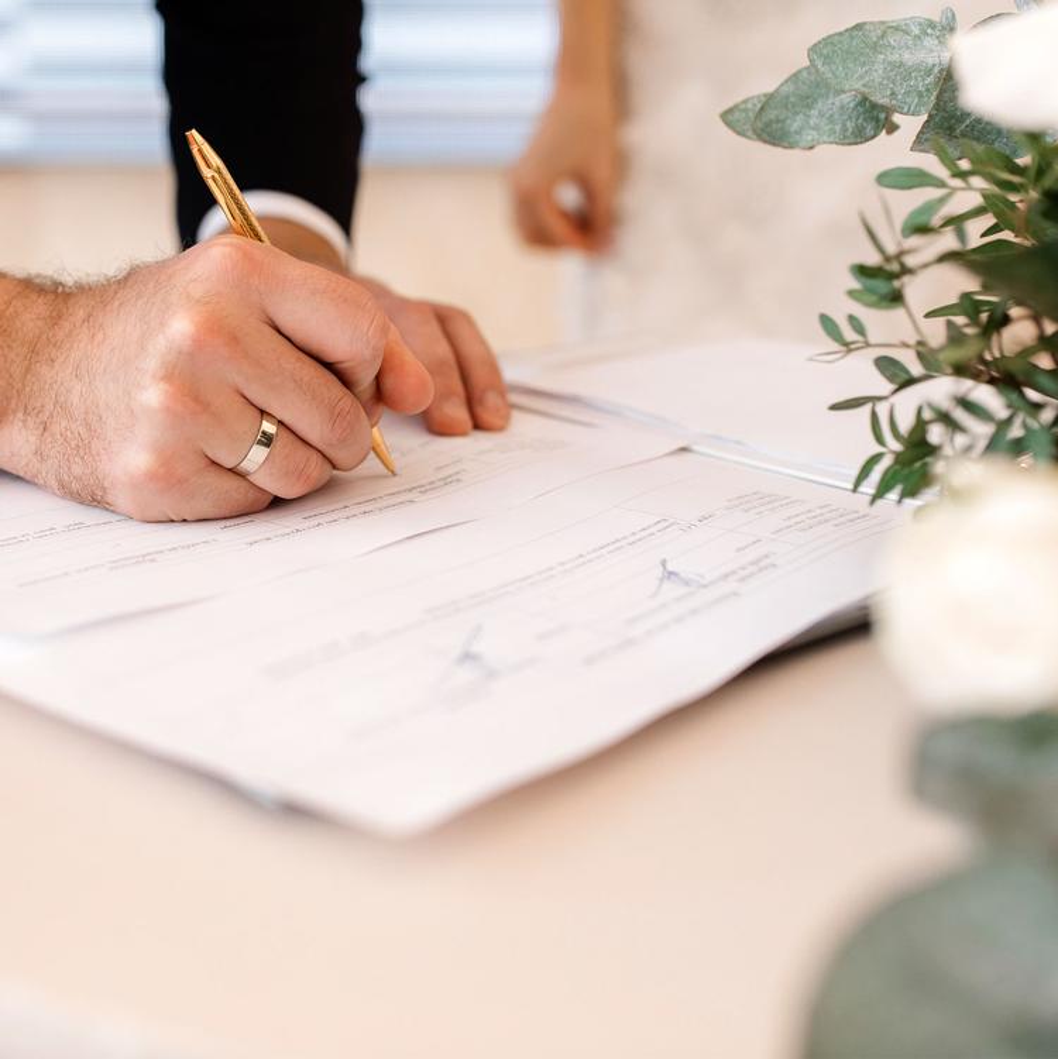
Which one is closer to the lens, the white shirt cuff at pixel (282, 213) or the gold pen at pixel (254, 233), in this image? The gold pen.
Could you tell me how long the gold pen at pixel (254, 233) is in the real world? Roughly 132 mm.
Along whichever side is longest, how long is the gold wedding ring at pixel (258, 446)? Roughly 22 mm.
